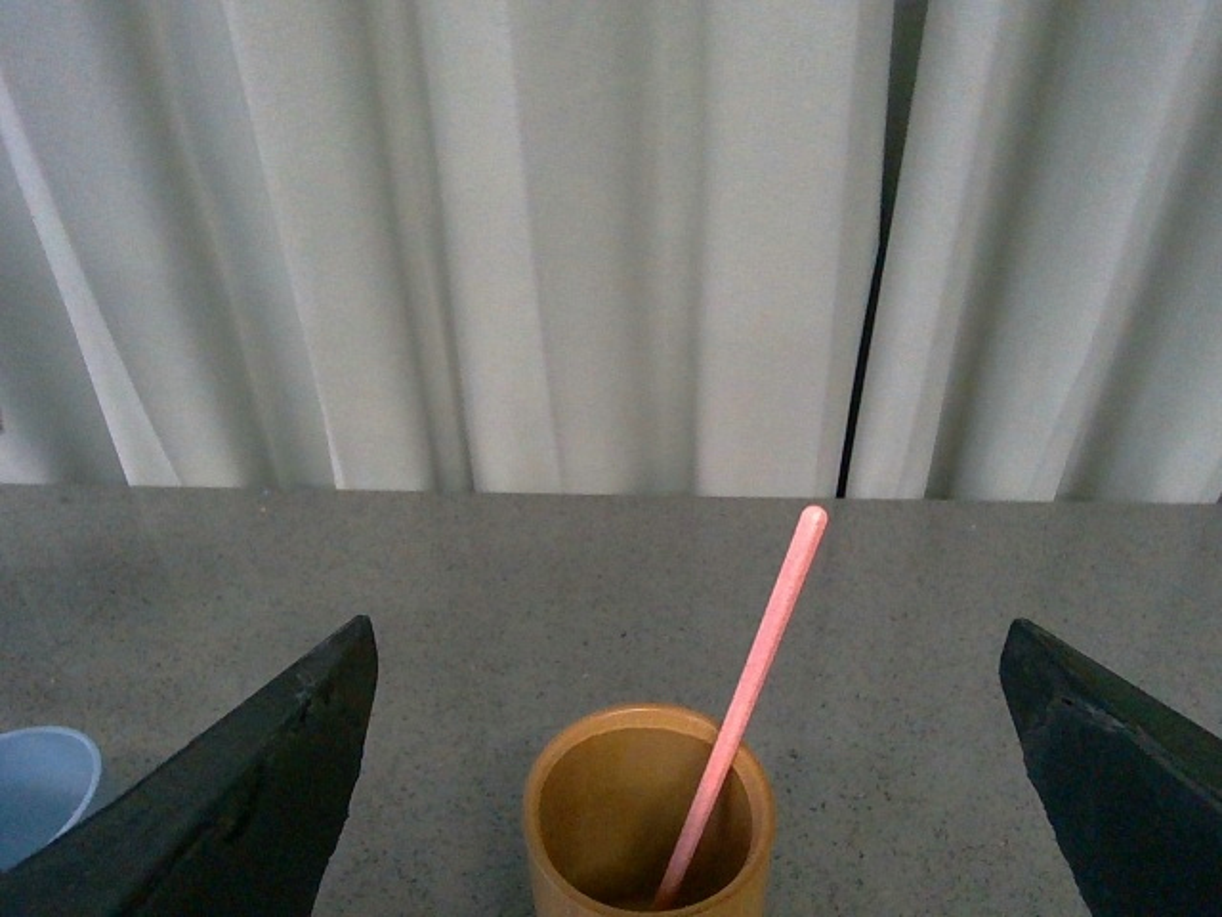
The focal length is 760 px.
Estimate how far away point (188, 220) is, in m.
0.579
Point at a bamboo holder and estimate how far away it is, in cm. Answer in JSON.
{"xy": [650, 812], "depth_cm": 30.0}
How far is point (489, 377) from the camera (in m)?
0.620
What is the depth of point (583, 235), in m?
0.549
